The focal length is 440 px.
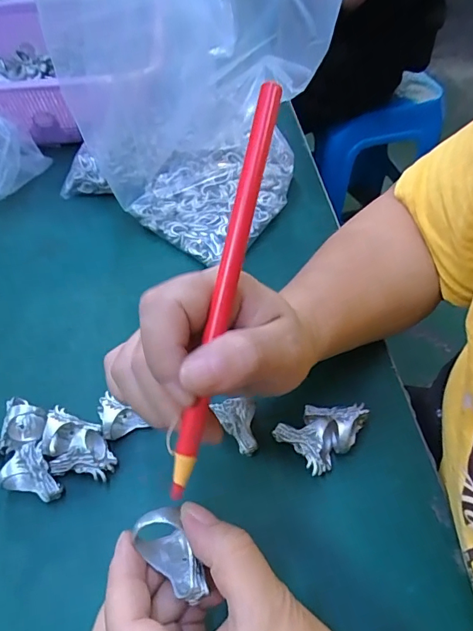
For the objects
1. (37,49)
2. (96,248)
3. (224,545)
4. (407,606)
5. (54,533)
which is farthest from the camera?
(37,49)

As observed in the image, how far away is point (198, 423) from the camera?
0.575 feet

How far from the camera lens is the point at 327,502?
264 millimetres

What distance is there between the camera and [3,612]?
0.233 metres

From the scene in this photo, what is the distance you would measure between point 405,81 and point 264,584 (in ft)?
3.350

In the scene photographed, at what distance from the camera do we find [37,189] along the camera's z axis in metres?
0.475

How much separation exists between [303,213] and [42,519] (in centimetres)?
32.2

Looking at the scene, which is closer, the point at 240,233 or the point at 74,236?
the point at 240,233

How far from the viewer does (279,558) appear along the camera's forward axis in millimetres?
243

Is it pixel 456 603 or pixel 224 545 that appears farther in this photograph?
pixel 456 603

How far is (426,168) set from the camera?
31.0 centimetres

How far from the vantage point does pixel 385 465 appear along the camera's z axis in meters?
0.278

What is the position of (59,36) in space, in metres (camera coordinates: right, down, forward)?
(-0.221, -0.347, 0.570)

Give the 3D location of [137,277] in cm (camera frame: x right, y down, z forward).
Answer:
(-8.6, -3.2, 38.0)

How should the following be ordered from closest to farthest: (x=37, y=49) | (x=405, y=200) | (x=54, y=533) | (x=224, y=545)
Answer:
(x=224, y=545) → (x=54, y=533) → (x=405, y=200) → (x=37, y=49)

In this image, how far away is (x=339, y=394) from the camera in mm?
305

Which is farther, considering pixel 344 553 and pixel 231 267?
pixel 344 553

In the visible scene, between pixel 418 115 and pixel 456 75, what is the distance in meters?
1.071

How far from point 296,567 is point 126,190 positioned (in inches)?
14.10

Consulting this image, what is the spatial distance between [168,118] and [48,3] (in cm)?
26.0

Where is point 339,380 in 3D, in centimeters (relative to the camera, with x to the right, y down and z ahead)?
(7.2, 4.6, 31.0)

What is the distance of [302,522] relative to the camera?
0.256m

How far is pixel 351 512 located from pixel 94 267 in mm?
287
